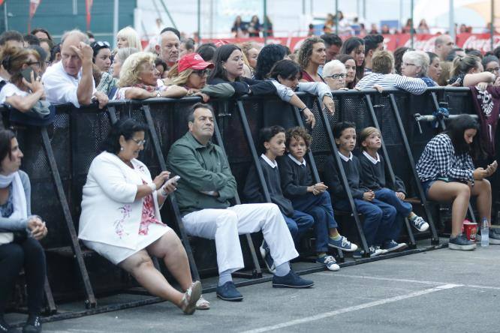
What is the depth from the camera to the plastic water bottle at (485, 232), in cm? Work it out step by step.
Opposite edges: (484, 218), (484, 246)
Physical size parallel to the image plane ≈ 30.0 cm
Apparent size = 246 − 218 = 28 px
Focal length ≈ 1930 px
Distance from the camera = focal length × physical size ÷ apparent size = 1930 × 30.0 ÷ 28 = 2067.9 cm
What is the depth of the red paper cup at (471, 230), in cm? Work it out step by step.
Opposite edges: (470, 221), (470, 240)
Physical size parallel to the image plane ≈ 20.6 cm
Apparent size = 240 − 221 = 19 px
Distance from the camera = focal length × physical size ÷ apparent size = 1930 × 20.6 ÷ 19 = 2092.5 cm
